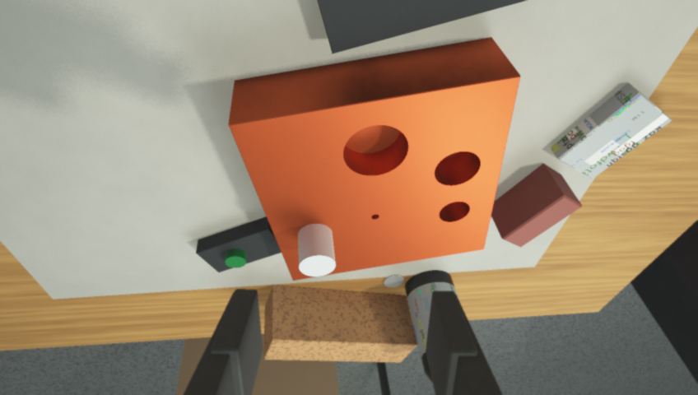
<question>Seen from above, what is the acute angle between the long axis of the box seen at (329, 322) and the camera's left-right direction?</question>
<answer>19 deg</answer>
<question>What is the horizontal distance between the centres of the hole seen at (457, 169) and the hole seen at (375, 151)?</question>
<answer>5.8 cm</answer>
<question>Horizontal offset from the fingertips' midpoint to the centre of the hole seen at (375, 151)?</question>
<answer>4.4 cm</answer>
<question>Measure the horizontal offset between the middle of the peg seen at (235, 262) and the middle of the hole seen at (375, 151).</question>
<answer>17.1 cm</answer>
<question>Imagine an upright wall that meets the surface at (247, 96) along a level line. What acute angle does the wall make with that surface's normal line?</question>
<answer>90 deg</answer>
